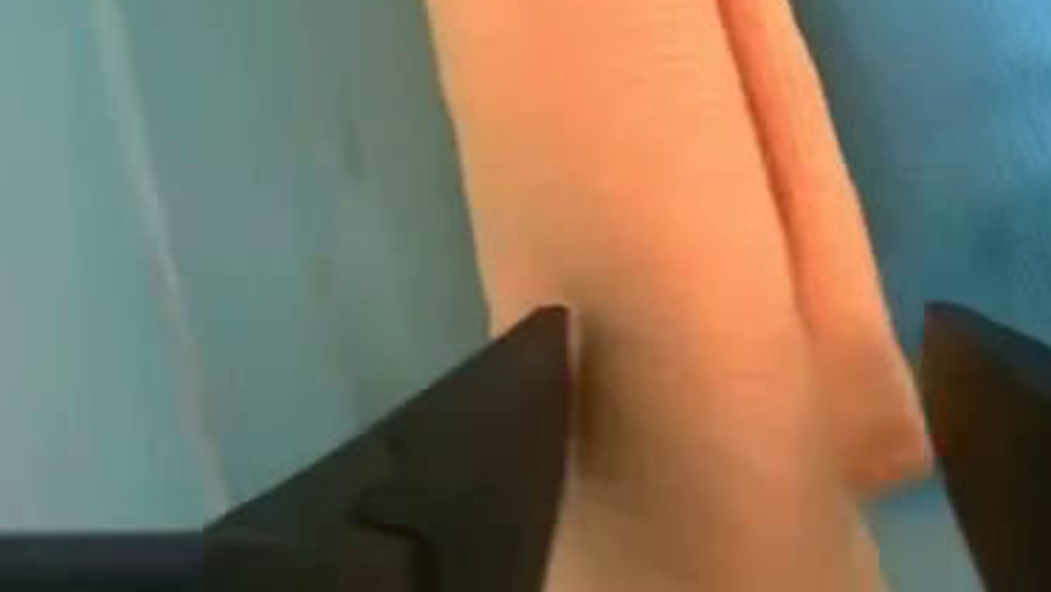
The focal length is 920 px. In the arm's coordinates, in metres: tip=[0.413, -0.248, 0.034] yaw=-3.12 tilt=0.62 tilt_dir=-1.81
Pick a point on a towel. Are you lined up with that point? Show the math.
Towel: pixel (649, 164)
Where the gripper would land if lowered straight down: (747, 335)
Error right in the image ≈ -0.013 m
Error up in the image ≈ 0.019 m
Image right, in the arm's axes = (cos(yaw), sin(yaw)) = (cos(-3.12), sin(-3.12)) = (-1.000, -0.022)
Image up, in the arm's axes = (-sin(yaw), cos(yaw)) = (0.022, -1.000)
Move = error right * image right + error up * image up = -0.013 * (-1.000, -0.022) + 0.019 * (0.022, -1.000) = (0.013, -0.019) m
Goal = tip + move = (0.413, -0.248) + (0.013, -0.019) = (0.426, -0.267) m
Distance to move = sqrt(0.013^2 + (-0.019)^2) = 0.023 m
Lined up (within 0.02 m)? 0.023 >= 0.02, so no
